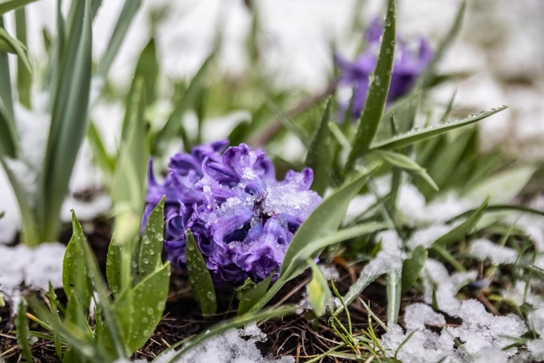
(1) How far does the camera sit from the green leaf seen at column 132, row 172?
1) 51 mm 2) 273 mm 3) 156 mm 4) 90 mm
Solution: 2
(2) How distant is the point at column 377, row 79 from the narrow grass blade seen at column 430, row 131?
1) 129 mm 2) 218 mm 3) 76 mm 4) 45 mm
Solution: 4
(3) How far off is the narrow grass blade seen at column 430, row 131 from whoever took this picture?
1) 335 mm 2) 169 mm
Solution: 1
(4) how far away is the green foliage seen at column 200, row 277 from the camera in this shot
1) 711 mm 2) 339 mm 3) 162 mm 4) 1487 mm
Solution: 2
(5) Distance from the green foliage seen at column 200, row 277 to the green leaf seen at column 132, row 172?
1) 84 mm 2) 171 mm 3) 20 mm 4) 42 mm
Solution: 1
(6) Quick one: depth of the long green leaf seen at column 315, row 232?
1) 149 mm 2) 71 mm 3) 314 mm
Solution: 3
(7) Measure the straight-line distance from the point at column 206, row 248 to the long green leaf seen at column 315, row 232.
1) 13 mm 2) 55 mm 3) 27 mm 4) 6 mm
Solution: 2
